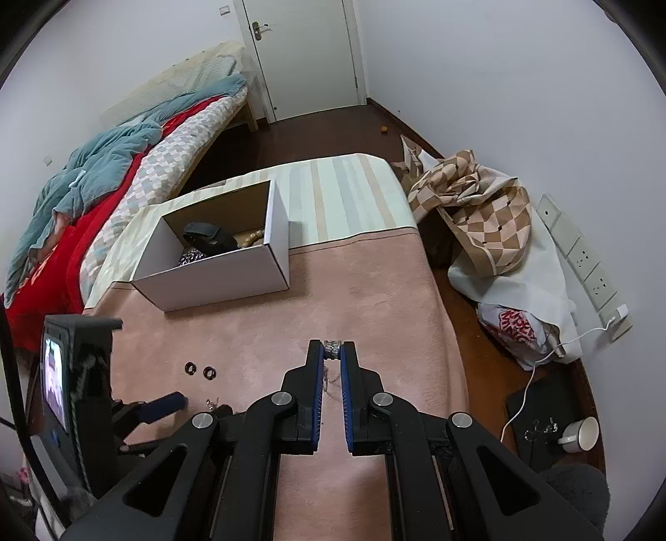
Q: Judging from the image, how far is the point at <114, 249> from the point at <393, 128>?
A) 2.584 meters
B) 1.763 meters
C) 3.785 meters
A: B)
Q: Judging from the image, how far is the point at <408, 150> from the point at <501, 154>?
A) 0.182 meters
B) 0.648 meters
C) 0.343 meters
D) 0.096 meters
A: C)
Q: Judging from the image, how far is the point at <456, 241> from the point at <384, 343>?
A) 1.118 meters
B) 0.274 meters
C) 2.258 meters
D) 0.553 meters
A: D)
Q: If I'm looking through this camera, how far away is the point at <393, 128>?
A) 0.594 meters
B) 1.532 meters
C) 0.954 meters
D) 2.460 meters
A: B)
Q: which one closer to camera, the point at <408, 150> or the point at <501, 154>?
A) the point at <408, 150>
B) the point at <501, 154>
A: B)
